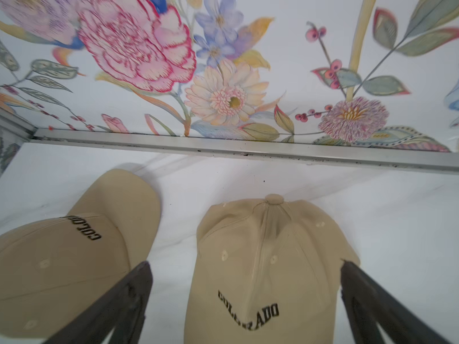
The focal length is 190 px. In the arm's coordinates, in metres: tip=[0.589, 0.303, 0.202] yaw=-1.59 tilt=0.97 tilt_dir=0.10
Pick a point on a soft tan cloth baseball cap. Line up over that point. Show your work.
Soft tan cloth baseball cap: pixel (273, 247)
Where the gripper would land: (262, 276)
Gap right in the picture ≈ 0.012 m
Gap up in the picture ≈ 0.020 m
Picture right, in the arm's axes = (cos(yaw), sin(yaw)) = (cos(-1.59), sin(-1.59)) = (-0.019, -1.000)
Picture up, in the arm's axes = (-sin(yaw), cos(yaw)) = (1.000, -0.019)
Move = gap right * picture right + gap up * picture up = 0.012 * (-0.019, -1.000) + 0.020 * (1.000, -0.019) = (0.020, -0.012) m
New position = tip + move = (0.589, 0.303) + (0.020, -0.012) = (0.609, 0.291) m
Distance to move = sqrt(0.020^2 + (-0.012)^2) = 0.023 m
Already lined up (within 0.02 m)? 0.023 >= 0.02, so no
